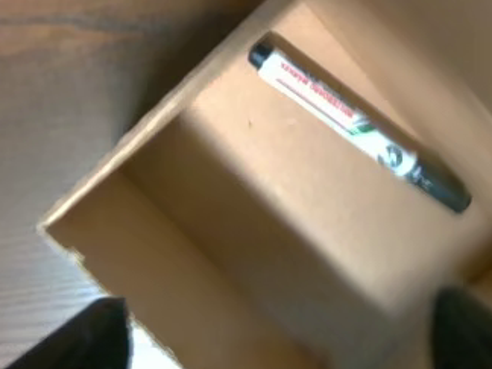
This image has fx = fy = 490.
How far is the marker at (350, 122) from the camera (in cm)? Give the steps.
Real size: about 14.4 cm
Edge pixels: (252, 50), (467, 207)
Apparent size = sqrt((467 - 252)^2 + (207 - 50)^2) = 266 px
Distance from the camera = focal length * real size / apparent size = 490 * 14.4 / 266 = 26.5 cm
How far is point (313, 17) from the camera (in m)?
0.26
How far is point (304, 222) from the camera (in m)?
0.27
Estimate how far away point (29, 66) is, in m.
0.26
